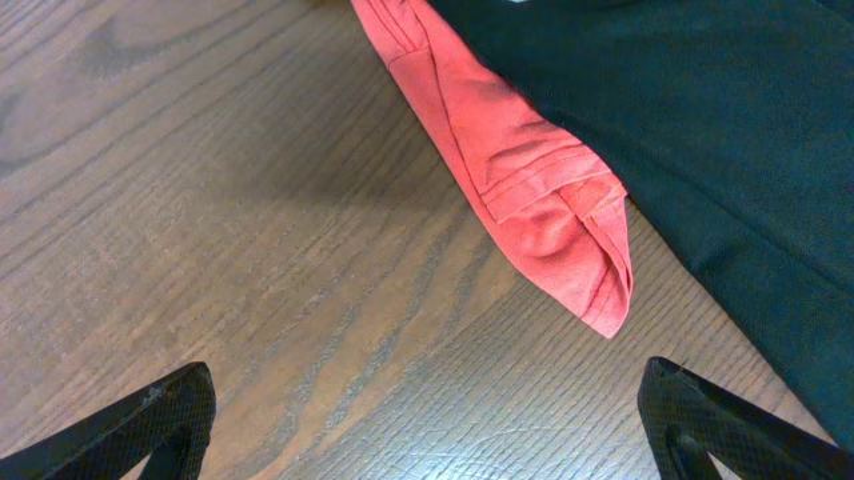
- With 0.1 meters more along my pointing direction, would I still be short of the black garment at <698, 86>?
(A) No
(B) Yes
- B
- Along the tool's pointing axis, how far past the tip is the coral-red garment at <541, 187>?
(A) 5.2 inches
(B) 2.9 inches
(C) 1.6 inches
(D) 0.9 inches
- A
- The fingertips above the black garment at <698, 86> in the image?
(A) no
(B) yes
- A
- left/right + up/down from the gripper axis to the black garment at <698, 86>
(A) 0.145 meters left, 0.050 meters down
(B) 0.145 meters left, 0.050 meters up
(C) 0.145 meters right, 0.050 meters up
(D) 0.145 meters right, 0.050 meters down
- C
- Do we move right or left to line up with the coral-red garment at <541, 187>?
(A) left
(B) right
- B
